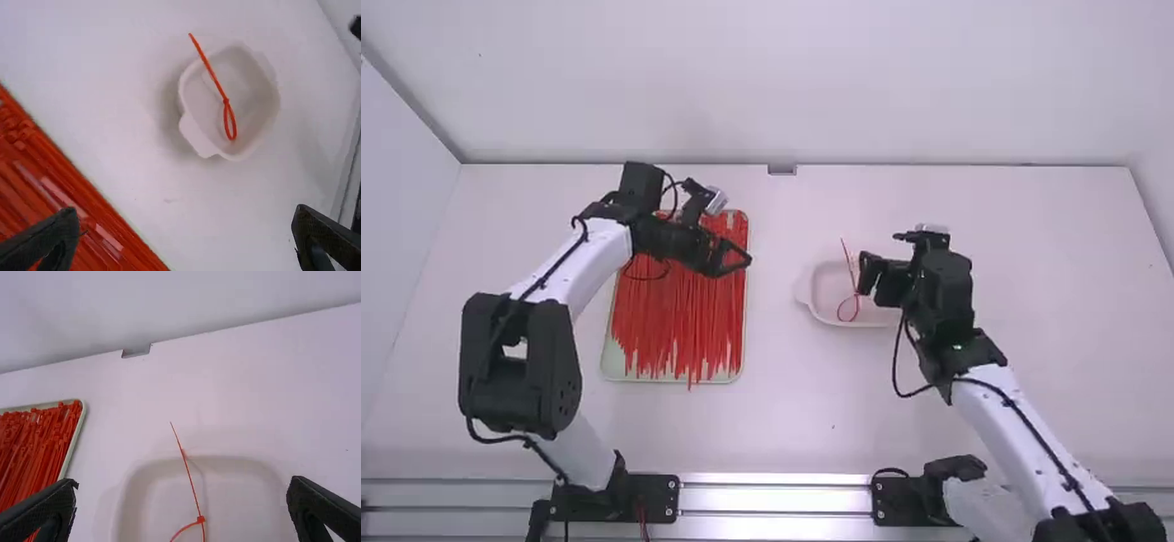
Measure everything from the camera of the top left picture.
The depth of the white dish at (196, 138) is 260 mm.
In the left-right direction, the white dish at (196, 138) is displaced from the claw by 13 mm to the right.
